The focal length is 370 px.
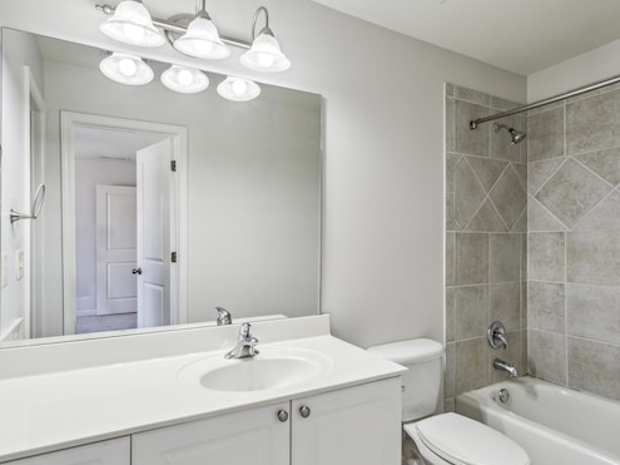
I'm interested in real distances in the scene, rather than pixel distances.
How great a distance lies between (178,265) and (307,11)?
1.24 meters

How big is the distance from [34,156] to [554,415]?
280 centimetres

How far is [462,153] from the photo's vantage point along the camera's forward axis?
7.08 ft

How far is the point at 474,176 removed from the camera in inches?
86.7

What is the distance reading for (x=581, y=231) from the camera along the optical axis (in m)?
2.20

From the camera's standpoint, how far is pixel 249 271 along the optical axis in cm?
157

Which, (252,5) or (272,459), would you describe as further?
(252,5)

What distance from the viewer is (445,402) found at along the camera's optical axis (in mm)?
2025

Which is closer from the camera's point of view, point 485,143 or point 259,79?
point 259,79

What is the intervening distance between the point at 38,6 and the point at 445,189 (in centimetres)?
191

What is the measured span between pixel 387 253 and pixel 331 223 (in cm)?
36

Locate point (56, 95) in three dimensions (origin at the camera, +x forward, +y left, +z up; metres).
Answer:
(1.25, 0.85, 0.46)

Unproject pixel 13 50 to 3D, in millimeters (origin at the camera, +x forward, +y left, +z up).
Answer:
(1178, 943, 576)

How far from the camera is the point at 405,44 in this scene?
77.6 inches

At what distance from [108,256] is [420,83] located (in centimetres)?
173

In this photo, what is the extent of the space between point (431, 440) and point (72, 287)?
151 cm

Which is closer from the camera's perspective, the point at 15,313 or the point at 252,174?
the point at 15,313

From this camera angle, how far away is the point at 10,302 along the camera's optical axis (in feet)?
3.90

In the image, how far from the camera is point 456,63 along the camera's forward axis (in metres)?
2.17

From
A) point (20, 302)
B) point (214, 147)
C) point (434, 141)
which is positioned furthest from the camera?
point (434, 141)

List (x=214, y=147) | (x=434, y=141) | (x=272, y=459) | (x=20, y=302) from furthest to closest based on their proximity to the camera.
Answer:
1. (x=434, y=141)
2. (x=214, y=147)
3. (x=20, y=302)
4. (x=272, y=459)

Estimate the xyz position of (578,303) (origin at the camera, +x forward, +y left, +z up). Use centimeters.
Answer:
(221, -157, -42)

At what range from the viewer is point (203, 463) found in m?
0.93
